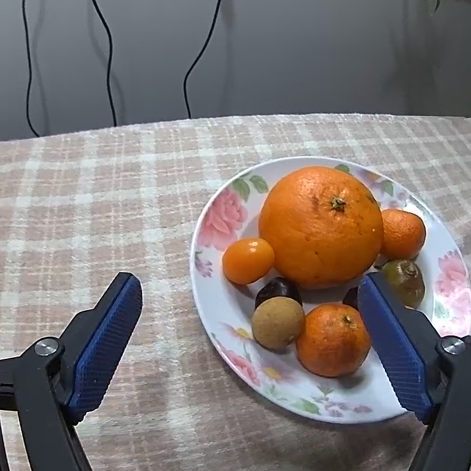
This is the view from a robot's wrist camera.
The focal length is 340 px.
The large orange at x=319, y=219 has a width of 6.3 centimeters.
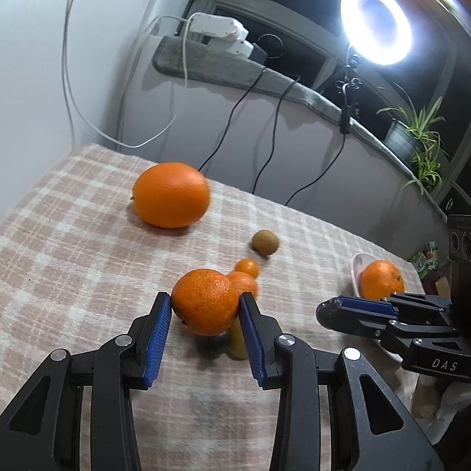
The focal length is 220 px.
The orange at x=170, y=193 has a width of 7.2 centimeters.
